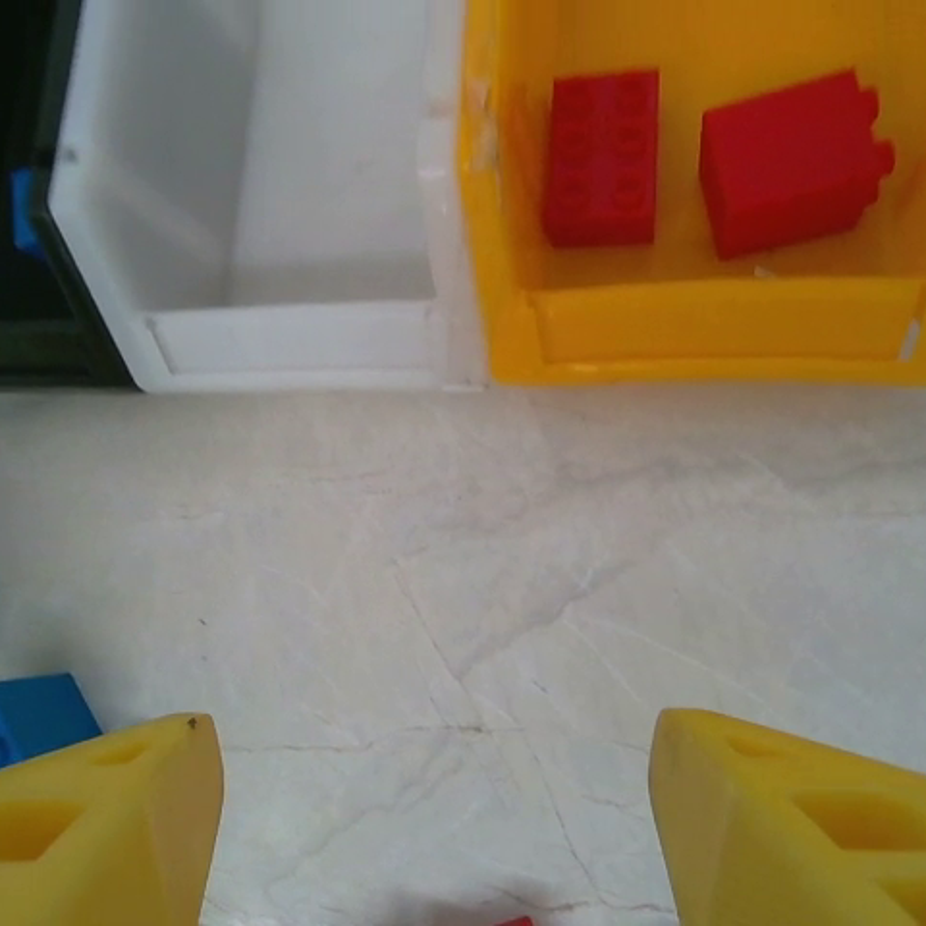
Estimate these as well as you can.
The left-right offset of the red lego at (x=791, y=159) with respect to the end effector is 96 mm to the right.
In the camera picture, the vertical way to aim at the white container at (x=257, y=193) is up.
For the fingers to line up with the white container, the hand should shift 65 mm to the left.
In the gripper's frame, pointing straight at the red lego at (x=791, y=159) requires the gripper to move up.
